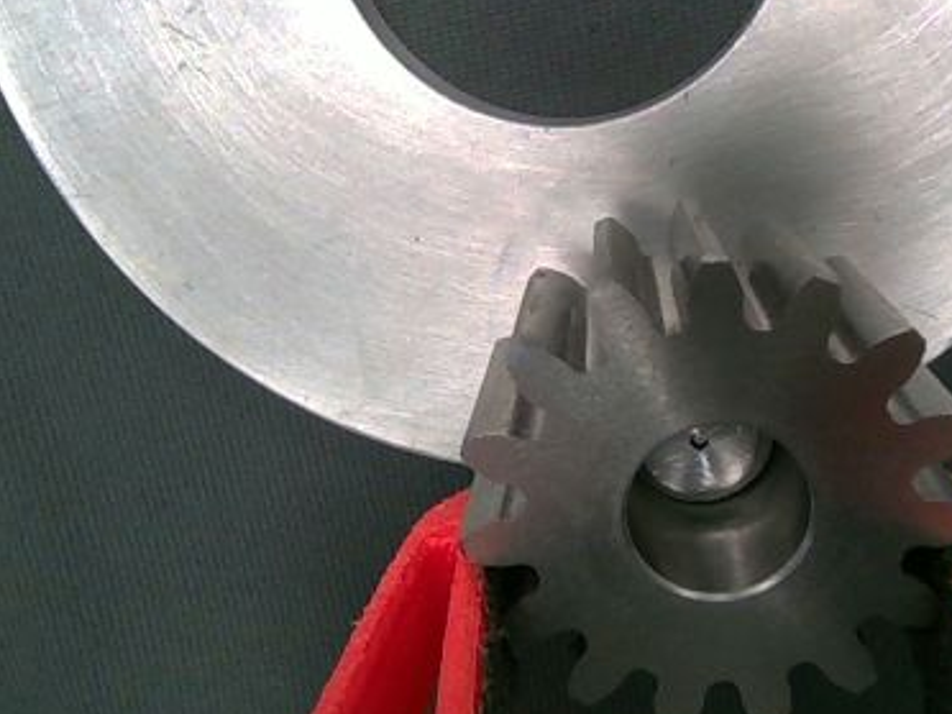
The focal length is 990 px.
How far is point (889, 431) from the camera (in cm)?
7.6
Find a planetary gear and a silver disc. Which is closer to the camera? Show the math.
Planetary gear: pixel (705, 459), depth: about 8.8 cm
Silver disc: pixel (927, 95), depth: about 10.9 cm
Depths: 8.8 < 10.9
Closer: planetary gear
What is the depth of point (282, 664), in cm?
13.9
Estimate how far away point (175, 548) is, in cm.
13.5
